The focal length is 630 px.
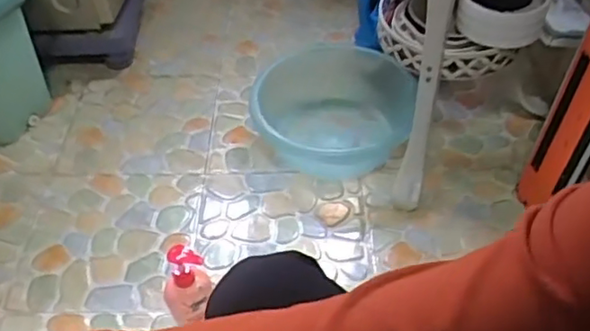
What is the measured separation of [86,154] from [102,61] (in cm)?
30.5

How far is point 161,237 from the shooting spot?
44.51 inches

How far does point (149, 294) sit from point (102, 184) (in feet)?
0.977

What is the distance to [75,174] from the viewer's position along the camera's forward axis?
48.85 inches

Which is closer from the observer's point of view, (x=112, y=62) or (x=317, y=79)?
(x=317, y=79)

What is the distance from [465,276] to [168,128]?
115.1cm

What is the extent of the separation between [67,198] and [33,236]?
0.332 ft

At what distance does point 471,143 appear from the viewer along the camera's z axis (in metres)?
1.294

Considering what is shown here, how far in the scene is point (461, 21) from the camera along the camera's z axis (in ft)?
3.444

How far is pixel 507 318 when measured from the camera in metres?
0.222

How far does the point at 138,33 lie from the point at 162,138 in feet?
1.150

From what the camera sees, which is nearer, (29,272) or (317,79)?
(29,272)

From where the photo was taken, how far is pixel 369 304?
0.840 ft

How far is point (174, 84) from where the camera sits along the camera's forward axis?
1451 mm

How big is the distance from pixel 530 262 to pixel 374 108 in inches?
45.50

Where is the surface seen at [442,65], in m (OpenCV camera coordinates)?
(0.244, -0.166, 1.043)

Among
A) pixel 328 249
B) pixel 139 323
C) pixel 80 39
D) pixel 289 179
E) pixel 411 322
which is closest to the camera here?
pixel 411 322

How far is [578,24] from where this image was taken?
3.918ft

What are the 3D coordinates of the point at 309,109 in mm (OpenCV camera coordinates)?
(32, -121, 1353)

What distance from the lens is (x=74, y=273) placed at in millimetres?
1071

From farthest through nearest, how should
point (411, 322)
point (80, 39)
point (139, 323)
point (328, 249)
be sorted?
point (80, 39) > point (328, 249) > point (139, 323) > point (411, 322)

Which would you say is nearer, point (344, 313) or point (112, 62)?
point (344, 313)

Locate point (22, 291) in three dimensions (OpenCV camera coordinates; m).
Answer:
(-0.455, 0.211, 1.048)
